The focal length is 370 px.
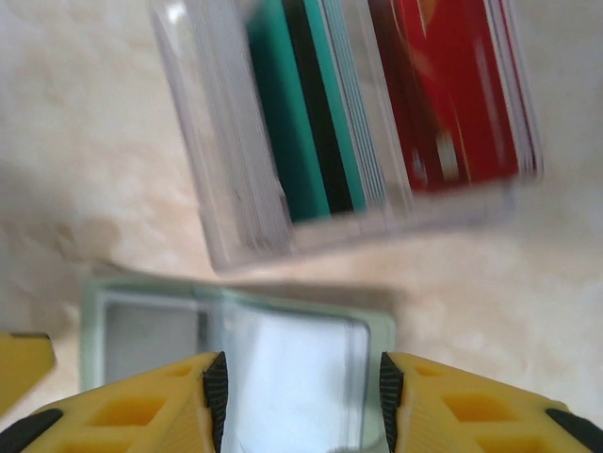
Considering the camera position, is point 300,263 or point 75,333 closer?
point 300,263

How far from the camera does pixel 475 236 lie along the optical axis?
163 millimetres

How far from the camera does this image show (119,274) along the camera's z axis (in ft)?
0.642

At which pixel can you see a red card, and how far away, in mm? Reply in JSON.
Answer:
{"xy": [452, 94], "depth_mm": 102}

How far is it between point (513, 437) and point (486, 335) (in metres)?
0.120

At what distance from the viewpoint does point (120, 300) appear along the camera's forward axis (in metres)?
0.196

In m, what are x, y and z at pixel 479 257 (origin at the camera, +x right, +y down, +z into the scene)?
(0.079, 0.012, 0.163)

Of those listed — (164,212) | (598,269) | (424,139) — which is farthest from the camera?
(164,212)

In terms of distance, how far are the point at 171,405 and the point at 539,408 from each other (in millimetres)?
64

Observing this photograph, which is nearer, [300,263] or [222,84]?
[222,84]

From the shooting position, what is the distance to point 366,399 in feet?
0.549

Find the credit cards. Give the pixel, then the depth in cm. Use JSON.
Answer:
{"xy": [283, 122], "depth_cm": 13.0}

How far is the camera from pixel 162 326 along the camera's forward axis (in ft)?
0.620

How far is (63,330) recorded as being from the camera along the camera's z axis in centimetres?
20.5

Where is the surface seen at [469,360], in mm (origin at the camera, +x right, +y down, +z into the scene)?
(76, 59, 167)

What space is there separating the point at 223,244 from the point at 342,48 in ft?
0.357

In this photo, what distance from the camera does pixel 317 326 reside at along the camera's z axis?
0.168m

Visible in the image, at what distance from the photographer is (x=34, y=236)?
0.669 ft

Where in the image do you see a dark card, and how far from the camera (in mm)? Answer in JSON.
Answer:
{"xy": [311, 104], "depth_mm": 119}

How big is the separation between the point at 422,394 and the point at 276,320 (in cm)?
10.9
